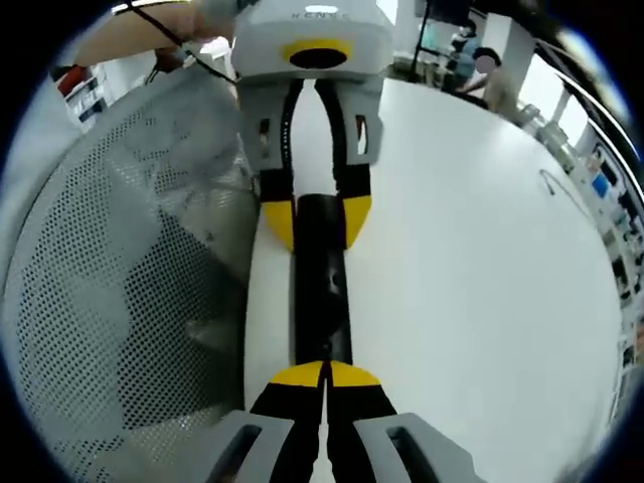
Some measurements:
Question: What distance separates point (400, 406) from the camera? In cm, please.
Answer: 11.8

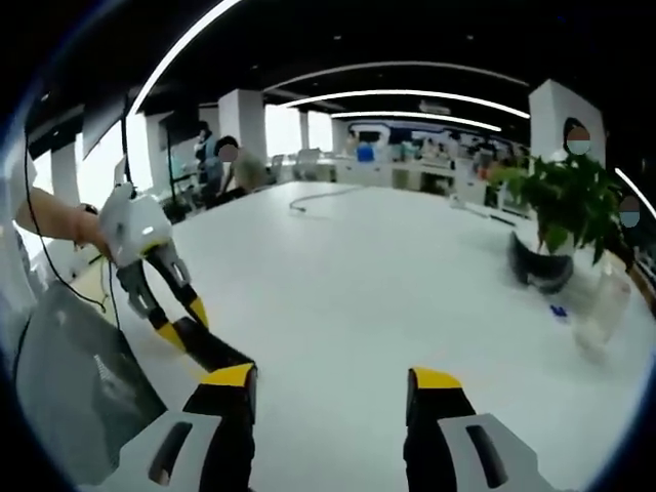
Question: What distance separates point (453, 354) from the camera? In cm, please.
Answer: 21.5

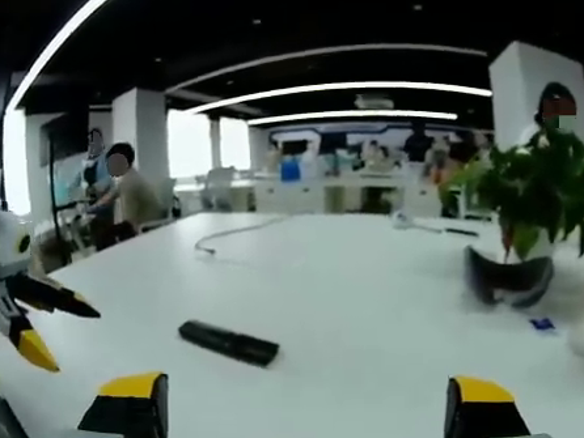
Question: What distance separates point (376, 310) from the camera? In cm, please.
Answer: 39.9

